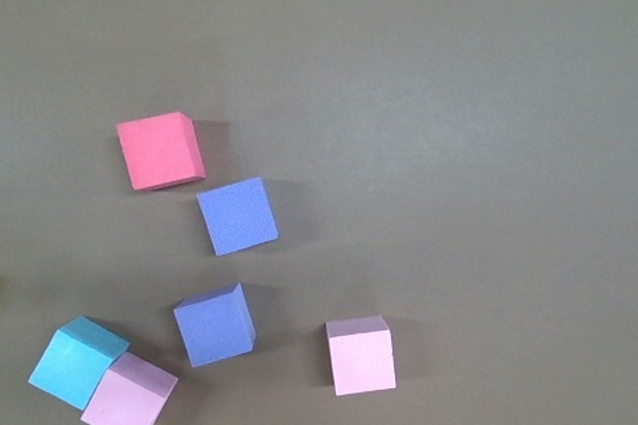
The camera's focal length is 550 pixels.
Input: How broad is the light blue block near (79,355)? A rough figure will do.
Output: Roughly 6 cm.
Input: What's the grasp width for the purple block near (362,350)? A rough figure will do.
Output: Roughly 6 cm.
